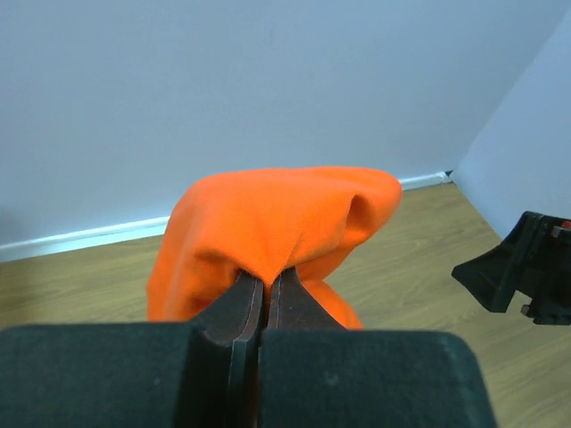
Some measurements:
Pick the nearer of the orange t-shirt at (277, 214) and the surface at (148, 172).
The orange t-shirt at (277, 214)

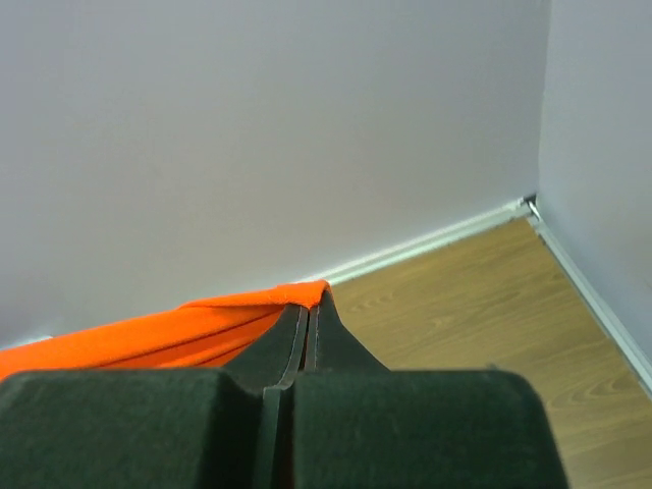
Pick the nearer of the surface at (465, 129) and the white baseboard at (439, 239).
The surface at (465, 129)

